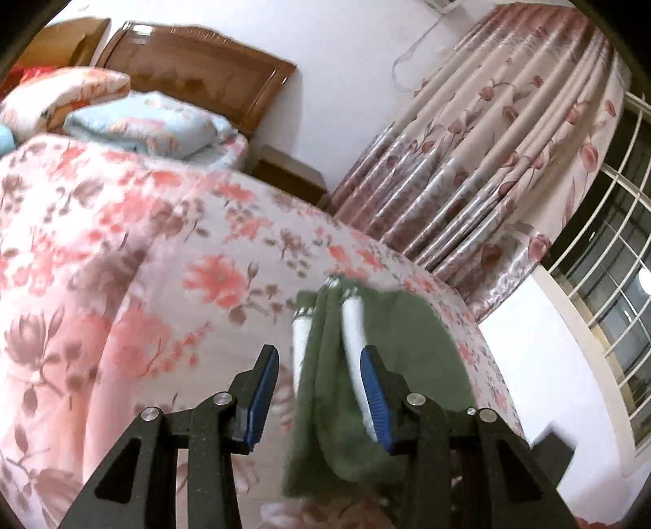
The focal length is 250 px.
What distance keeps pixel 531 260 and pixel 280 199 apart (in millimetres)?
727

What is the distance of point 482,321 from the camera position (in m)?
0.680

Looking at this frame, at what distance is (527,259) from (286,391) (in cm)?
77.2

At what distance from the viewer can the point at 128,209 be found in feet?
0.717

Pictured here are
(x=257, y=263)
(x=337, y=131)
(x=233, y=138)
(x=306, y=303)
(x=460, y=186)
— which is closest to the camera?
(x=306, y=303)

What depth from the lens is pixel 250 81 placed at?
1135 millimetres

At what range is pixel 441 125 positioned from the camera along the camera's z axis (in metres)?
0.924

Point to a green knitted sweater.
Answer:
(338, 407)

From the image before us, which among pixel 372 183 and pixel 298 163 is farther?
pixel 298 163

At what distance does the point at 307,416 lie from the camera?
0.531 ft

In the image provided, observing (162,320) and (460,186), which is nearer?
(162,320)

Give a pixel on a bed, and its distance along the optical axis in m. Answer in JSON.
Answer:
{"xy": [121, 285], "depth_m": 0.167}

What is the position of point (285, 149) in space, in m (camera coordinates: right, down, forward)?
(-0.246, -0.947, 1.565)

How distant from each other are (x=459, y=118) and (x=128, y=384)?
1.314 meters

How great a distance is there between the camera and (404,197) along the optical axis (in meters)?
1.034

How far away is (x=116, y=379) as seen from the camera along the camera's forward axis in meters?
0.121

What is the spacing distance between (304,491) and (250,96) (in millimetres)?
1756

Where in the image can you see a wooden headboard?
(194,69)

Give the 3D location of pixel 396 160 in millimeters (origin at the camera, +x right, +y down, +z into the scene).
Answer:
(406, -660, 1178)

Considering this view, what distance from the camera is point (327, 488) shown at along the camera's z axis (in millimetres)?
145
